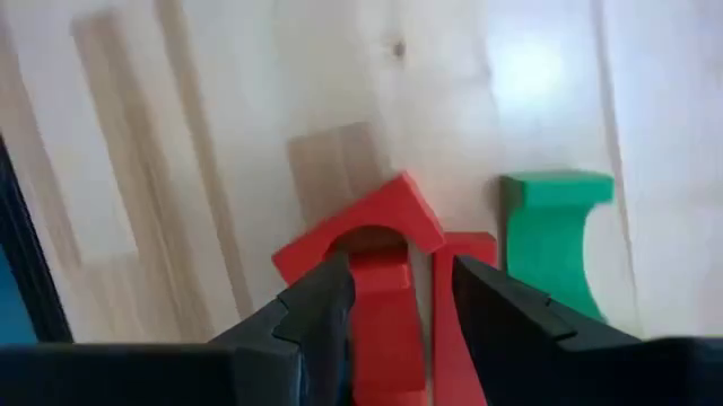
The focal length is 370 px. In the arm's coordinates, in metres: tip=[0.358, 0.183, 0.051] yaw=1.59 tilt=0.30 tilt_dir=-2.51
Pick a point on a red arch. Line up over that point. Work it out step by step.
Red arch: pixel (390, 208)
Going straight down, the gripper lands at: (408, 247)
Offset right in the image ≈ -0.006 m
Offset up in the image ≈ 0.015 m
Image right, in the arm's axes = (cos(yaw), sin(yaw)) = (cos(1.59), sin(1.59)) = (-0.019, 1.000)
Image up, in the arm's axes = (-sin(yaw), cos(yaw)) = (-1.000, -0.019)
Move = offset right · image right + offset up · image up = -0.006 · (-0.019, 1.000) + 0.015 · (-1.000, -0.019) = (-0.015, -0.006) m
Target = tip + move = (0.358, 0.183) + (-0.015, -0.006) = (0.343, 0.177) m
Length of the move = √((-0.015)² + (-0.006)²) = 0.016 m
Lined up before moving (within 0.02 m)? 0.016 < 0.02, so yes
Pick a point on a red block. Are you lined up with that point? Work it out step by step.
Red block: pixel (383, 305)
Going straight down, the gripper lands at: (408, 247)
Offset right in the image ≈ -0.008 m
Offset up in the image ≈ -0.022 m
Image right, in the arm's axes = (cos(yaw), sin(yaw)) = (cos(1.59), sin(1.59)) = (-0.019, 1.000)
Image up, in the arm's axes = (-sin(yaw), cos(yaw)) = (-1.000, -0.019)
Move = offset right · image right + offset up · image up = -0.008 · (-0.019, 1.000) + (-0.022) · (-1.000, -0.019) = (0.022, -0.008) m
Target = tip + move = (0.358, 0.183) + (0.022, -0.008) = (0.380, 0.175) m
Length of the move = √(0.022² + (-0.008)²) = 0.023 m
Lined up (within 0.02 m)? 0.023 ≥ 0.02, so no
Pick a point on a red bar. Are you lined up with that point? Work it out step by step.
Red bar: pixel (449, 325)
Going straight down, the gripper lands at: (408, 247)
Offset right in the image ≈ 0.016 m
Offset up in the image ≈ -0.034 m
Image right, in the arm's axes = (cos(yaw), sin(yaw)) = (cos(1.59), sin(1.59)) = (-0.019, 1.000)
Image up, in the arm's axes = (-sin(yaw), cos(yaw)) = (-1.000, -0.019)
Move = offset right · image right + offset up · image up = 0.016 · (-0.019, 1.000) + (-0.034) · (-1.000, -0.019) = (0.034, 0.017) m
Target = tip + move = (0.358, 0.183) + (0.034, 0.017) = (0.392, 0.200) m
Length of the move = √(0.034² + 0.017²) = 0.038 m
Lined up (within 0.02 m)? 0.038 ≥ 0.02, so no
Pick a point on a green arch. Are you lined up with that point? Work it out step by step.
Green arch: pixel (554, 241)
Going straight down, the gripper lands at: (408, 247)
Offset right in the image ≈ 0.052 m
Offset up in the image ≈ 0.002 m
Image right, in the arm's axes = (cos(yaw), sin(yaw)) = (cos(1.59), sin(1.59)) = (-0.019, 1.000)
Image up, in the arm's axes = (-sin(yaw), cos(yaw)) = (-1.000, -0.019)
Move = offset right · image right + offset up · image up = 0.052 · (-0.019, 1.000) + 0.002 · (-1.000, -0.019) = (-0.003, 0.052) m
Target = tip + move = (0.358, 0.183) + (-0.003, 0.052) = (0.355, 0.235) m
Length of the move = √((-0.003)² + 0.052²) = 0.052 m
Lined up (within 0.02 m)? 0.052 ≥ 0.02, so no
